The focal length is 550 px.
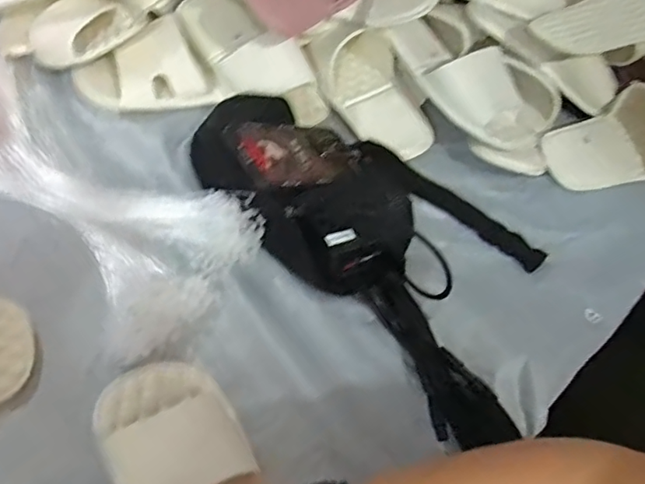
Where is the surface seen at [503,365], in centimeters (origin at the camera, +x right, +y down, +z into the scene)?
(15.2, 10.4, 46.7)

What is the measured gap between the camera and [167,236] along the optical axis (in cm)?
49.9

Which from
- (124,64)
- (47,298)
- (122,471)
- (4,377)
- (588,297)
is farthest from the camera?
(124,64)

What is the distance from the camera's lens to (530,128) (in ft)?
2.195

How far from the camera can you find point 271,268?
1.665 feet

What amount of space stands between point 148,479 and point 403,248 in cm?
28.4

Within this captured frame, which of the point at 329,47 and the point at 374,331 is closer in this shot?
the point at 374,331

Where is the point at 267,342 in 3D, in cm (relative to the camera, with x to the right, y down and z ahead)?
(-4.7, 8.4, 45.6)

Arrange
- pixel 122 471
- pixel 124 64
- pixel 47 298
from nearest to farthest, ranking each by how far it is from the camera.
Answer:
1. pixel 122 471
2. pixel 47 298
3. pixel 124 64

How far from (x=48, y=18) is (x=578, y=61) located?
0.629m

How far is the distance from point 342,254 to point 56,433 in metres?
0.269

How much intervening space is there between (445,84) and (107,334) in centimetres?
43.3

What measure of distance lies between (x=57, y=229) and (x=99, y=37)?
0.257 m

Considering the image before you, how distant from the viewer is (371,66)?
0.681 metres

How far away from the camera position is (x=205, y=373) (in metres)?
0.428

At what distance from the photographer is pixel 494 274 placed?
0.537m

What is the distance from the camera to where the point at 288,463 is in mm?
395

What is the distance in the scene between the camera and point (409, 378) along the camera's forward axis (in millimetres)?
463

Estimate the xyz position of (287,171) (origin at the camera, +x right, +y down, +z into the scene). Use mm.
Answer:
(-32, -64, 497)

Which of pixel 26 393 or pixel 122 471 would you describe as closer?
pixel 122 471

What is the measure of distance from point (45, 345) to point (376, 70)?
0.469 metres

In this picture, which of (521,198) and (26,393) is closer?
(26,393)

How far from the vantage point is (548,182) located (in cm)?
61.3
